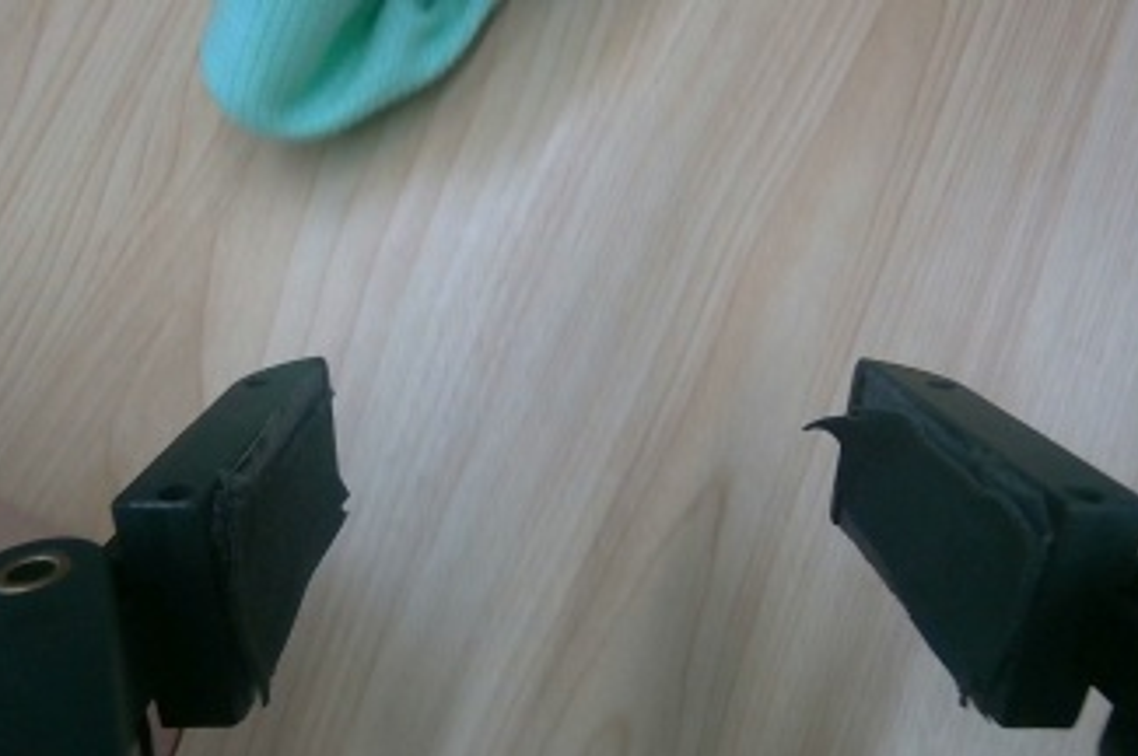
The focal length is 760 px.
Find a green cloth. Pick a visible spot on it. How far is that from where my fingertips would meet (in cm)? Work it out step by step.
Where the fingertips would meet: pixel (600, 433), depth: about 11.2 cm
Green cloth: pixel (313, 61), depth: about 16.7 cm
Ahead = object depth - fingertip depth = 16.7 - 11.2 = 5.5 cm
Right of the fingertips: about -5.8 cm
Down from the fingertips: about -8.1 cm
Total distance = sqrt(ahead^2 + right^2 + down^2) = sqrt(5.5^2 + (-5.8)^2 + (-8.1)^2) = 11.4 cm
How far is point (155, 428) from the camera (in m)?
0.176
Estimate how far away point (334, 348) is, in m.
0.172
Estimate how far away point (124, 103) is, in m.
0.204
